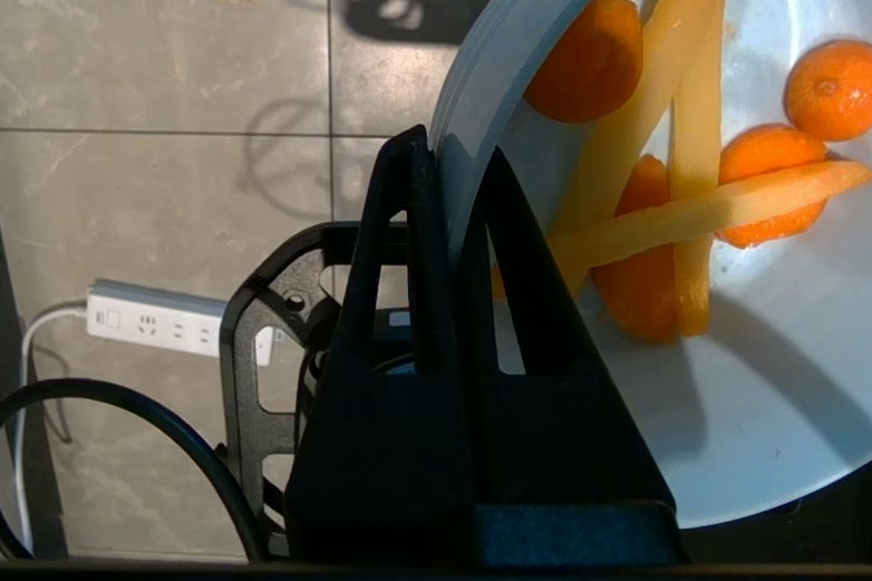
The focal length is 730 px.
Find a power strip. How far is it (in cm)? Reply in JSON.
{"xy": [165, 320], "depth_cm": 80.5}
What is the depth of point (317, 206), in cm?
77.4
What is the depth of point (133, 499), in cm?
95.5
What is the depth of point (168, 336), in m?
0.81
